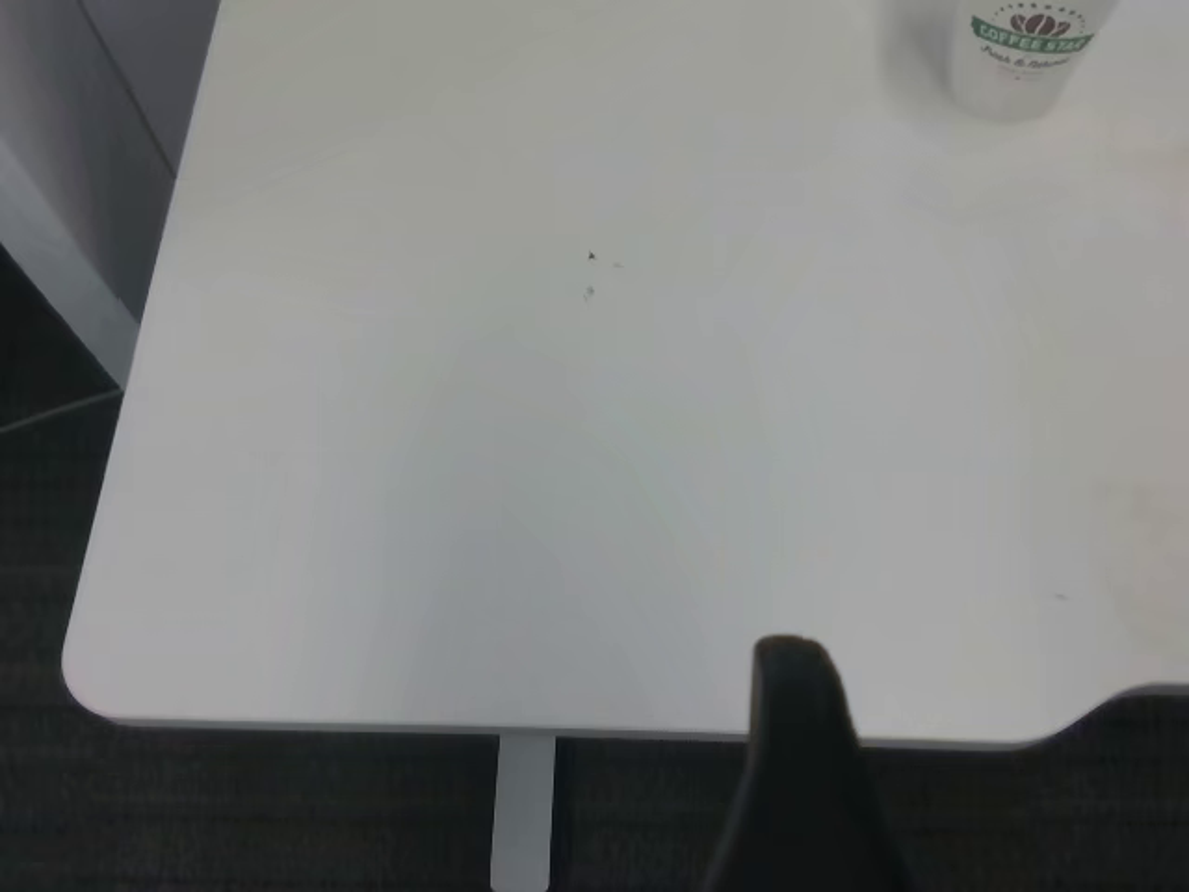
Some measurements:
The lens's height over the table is 46.8 cm.
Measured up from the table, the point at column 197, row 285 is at 0.0 cm.
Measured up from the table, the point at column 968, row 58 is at 3.0 cm.
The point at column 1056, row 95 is 1.5 cm above the table.
